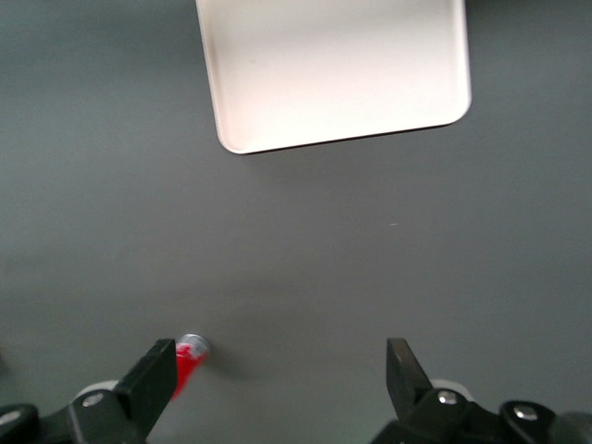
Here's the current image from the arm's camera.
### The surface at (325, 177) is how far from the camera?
The surface at (325, 177) sits about 565 mm away.

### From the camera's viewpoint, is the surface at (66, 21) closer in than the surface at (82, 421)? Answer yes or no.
No.

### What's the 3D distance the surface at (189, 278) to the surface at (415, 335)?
Just about 398 mm.

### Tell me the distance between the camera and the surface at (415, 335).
About 594 mm from the camera.

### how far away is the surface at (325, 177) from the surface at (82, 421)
Around 500 mm.

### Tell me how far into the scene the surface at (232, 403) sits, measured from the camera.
About 653 mm from the camera.

